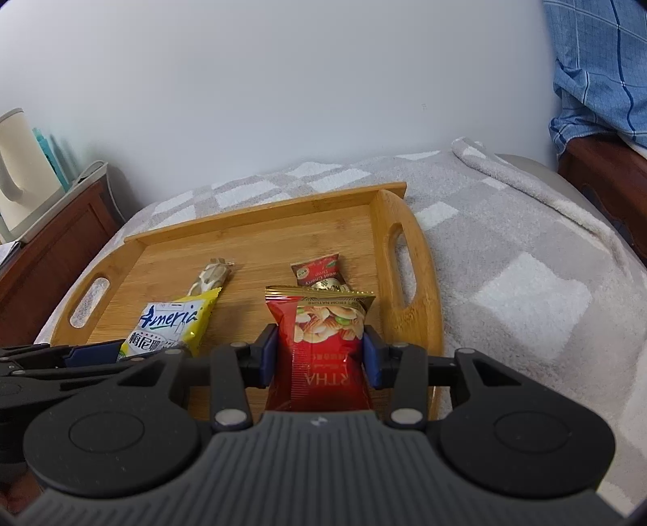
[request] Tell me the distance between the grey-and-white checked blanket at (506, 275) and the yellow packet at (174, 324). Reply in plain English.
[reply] My estimate is 25.3 cm.
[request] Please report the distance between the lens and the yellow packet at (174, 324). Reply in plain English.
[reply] It's about 18.9 cm away.
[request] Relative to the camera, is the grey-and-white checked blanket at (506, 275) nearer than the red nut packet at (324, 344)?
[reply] No.
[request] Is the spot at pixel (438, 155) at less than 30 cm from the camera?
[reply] No.
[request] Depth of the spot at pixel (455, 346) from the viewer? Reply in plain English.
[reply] About 17.3 cm.
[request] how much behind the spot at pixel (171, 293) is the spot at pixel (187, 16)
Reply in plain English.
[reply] By about 9.6 cm.
